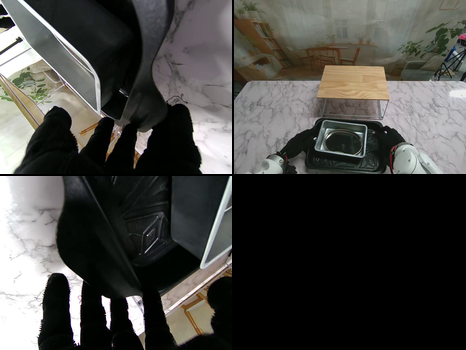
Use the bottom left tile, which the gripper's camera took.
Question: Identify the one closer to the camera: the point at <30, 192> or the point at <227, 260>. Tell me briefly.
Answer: That would be the point at <30, 192>.

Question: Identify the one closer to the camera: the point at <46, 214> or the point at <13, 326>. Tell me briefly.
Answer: That would be the point at <46, 214>.

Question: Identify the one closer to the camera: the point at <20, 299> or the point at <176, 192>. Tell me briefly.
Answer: That would be the point at <176, 192>.

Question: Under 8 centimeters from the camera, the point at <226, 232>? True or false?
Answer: False

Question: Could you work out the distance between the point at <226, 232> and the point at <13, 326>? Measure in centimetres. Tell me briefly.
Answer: About 32.5 centimeters.

